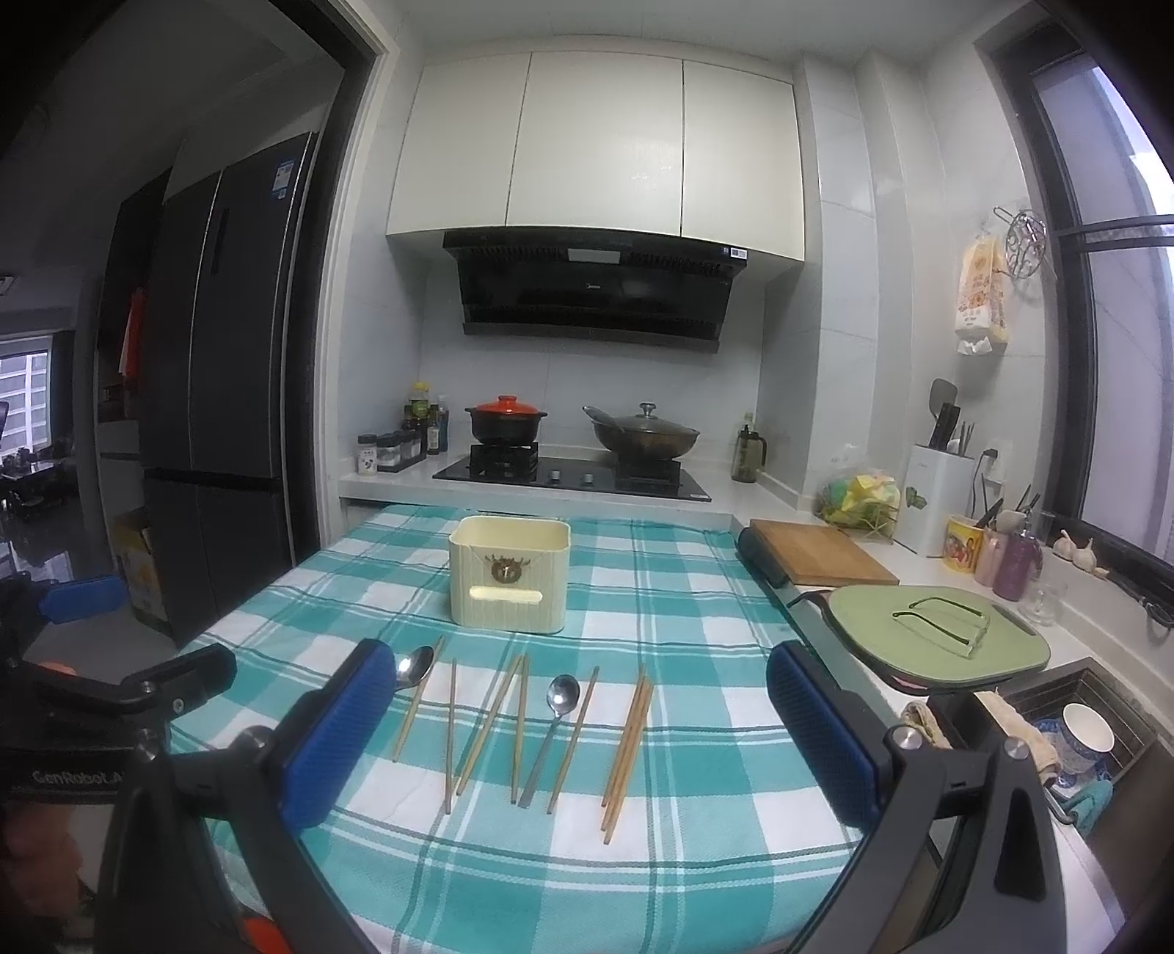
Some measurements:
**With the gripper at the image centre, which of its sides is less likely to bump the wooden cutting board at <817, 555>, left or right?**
left

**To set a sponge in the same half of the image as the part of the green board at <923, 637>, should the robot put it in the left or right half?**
right

